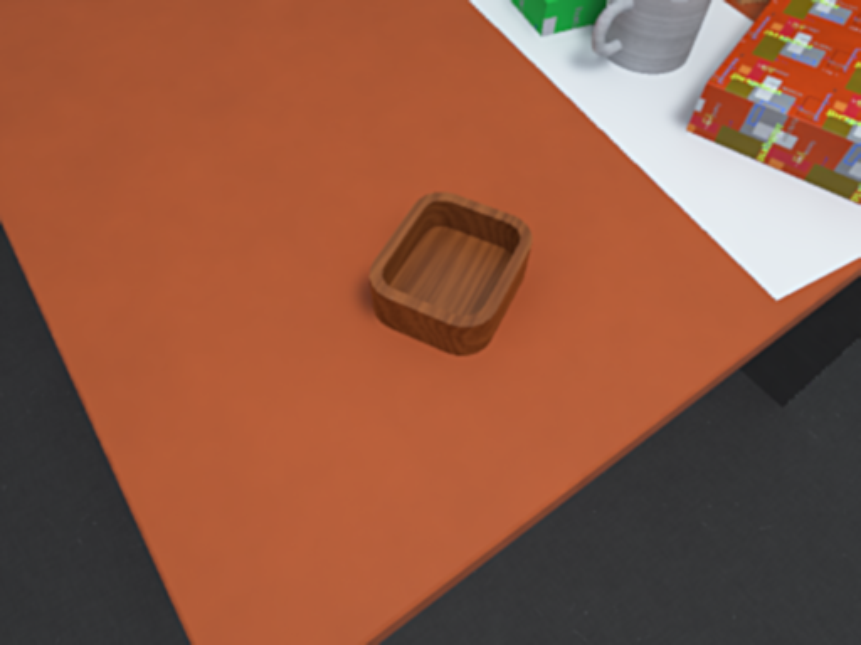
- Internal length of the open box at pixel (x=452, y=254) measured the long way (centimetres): 7.5
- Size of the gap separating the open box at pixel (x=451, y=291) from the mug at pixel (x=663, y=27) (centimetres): 19.3
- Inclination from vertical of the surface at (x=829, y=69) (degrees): 90
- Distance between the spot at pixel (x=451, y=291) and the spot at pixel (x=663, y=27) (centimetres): 27.8
